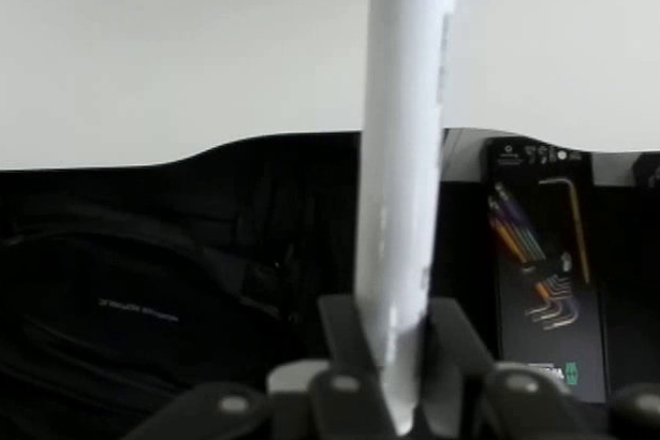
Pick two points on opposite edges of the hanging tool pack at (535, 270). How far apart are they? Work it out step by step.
True size: about 8.6 cm
Edges: (497, 273), (589, 267)
Size in pixels = sqrt((589 - 497)^2 + (273 - 267)^2) = 92 px
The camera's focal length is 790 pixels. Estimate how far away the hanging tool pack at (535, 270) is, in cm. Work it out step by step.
Depth = focal length * true size / size in pixels = 790 * 8.6 / 92 = 73.8 cm
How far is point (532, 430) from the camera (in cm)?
11.3
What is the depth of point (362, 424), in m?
0.11
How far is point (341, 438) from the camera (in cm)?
10.5
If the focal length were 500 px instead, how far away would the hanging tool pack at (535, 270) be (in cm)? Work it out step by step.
Depth = focal length * true size / size in pixels = 500 * 8.6 / 92 = 46.7 cm
